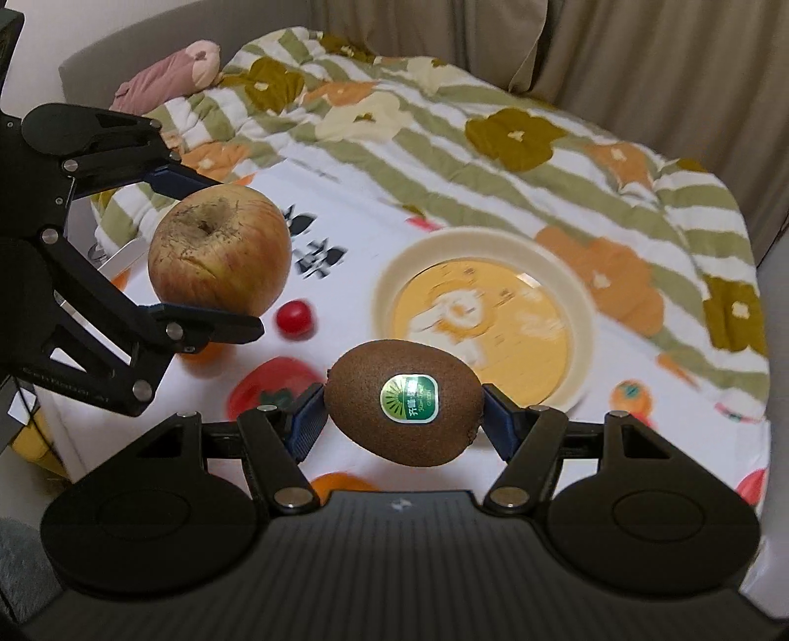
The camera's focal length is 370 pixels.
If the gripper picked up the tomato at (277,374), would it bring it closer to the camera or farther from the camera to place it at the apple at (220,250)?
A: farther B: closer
B
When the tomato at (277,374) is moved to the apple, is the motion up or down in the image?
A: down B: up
B
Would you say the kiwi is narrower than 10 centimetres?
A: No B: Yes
B
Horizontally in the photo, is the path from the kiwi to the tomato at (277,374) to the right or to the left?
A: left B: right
A
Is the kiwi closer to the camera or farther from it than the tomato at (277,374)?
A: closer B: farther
A
